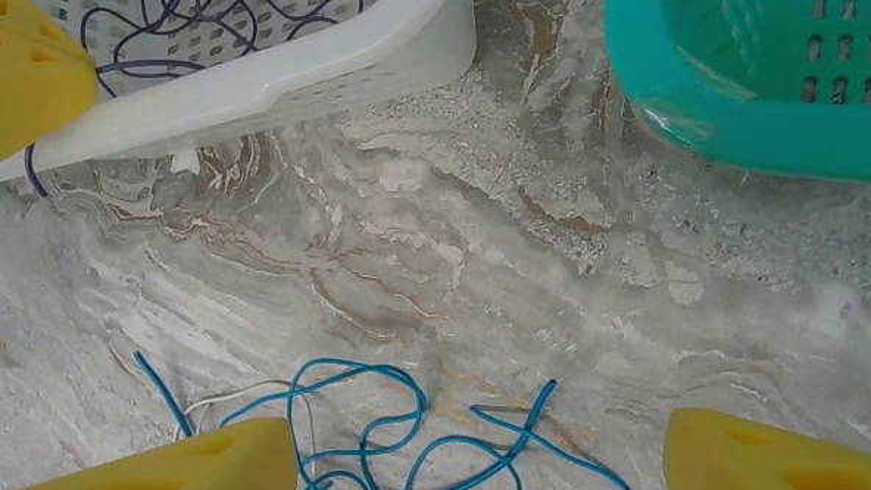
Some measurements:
Input: Which direction along each gripper axis, and how far, to get the fingertips on the white basket near <250, 103>? Use inches. Roughly is fine.
Output: Move 2 inches to the left, 1 inch up and 3 inches forward.
Input: Does the teal basket near <773, 19> lie left or right of the jaws?
Output: The answer is right.
Input: How far does the hand need to go straight ahead to be even with the teal basket near <773, 19>? Use inches. Roughly is fine.
Output: About 5 inches, forward only.
Input: From the gripper's perspective, how far above or below its aim is the teal basket near <773, 19>? Use inches. Roughly is fine.
Output: About 2 inches up.
